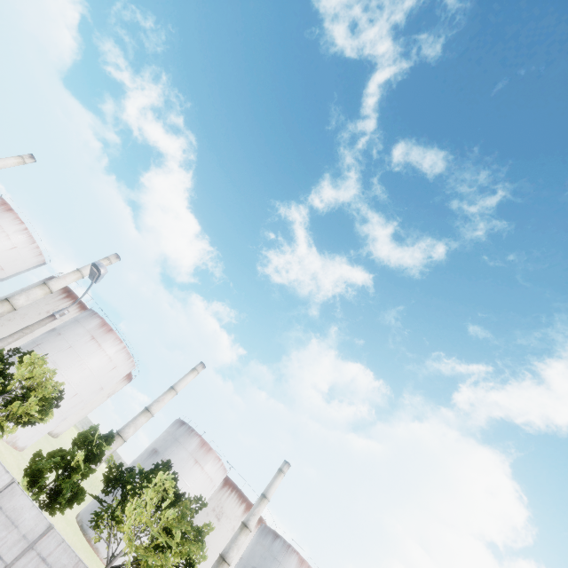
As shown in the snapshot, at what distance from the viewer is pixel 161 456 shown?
144ft

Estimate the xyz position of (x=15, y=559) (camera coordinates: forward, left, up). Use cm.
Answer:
(1358, 1284, -1318)

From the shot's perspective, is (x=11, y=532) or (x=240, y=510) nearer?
(x=11, y=532)

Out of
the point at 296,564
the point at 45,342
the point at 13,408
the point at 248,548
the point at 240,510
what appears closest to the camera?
the point at 13,408

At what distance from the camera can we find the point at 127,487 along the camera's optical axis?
790 inches

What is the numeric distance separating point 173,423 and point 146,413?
655cm

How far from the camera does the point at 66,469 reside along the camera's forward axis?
19047mm

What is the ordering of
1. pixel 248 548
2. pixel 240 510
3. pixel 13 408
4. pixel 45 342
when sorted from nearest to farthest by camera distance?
pixel 13 408 → pixel 45 342 → pixel 248 548 → pixel 240 510

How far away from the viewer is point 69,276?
4556cm

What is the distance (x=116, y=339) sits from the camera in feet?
150

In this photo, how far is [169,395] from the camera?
156 ft

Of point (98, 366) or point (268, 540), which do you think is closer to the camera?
point (98, 366)

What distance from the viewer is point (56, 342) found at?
42062 millimetres

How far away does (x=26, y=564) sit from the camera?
45.0ft

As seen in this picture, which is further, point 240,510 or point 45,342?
point 240,510

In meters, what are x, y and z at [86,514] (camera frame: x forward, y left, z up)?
(38.75, 26.94, -31.42)

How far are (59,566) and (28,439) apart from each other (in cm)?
3497

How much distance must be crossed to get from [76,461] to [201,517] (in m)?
70.9

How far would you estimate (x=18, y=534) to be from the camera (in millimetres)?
13938

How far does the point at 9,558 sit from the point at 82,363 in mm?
33372

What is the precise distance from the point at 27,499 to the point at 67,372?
32.1m

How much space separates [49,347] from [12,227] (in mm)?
20568

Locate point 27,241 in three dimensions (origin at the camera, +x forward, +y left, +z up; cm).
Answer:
(4659, 4215, 692)
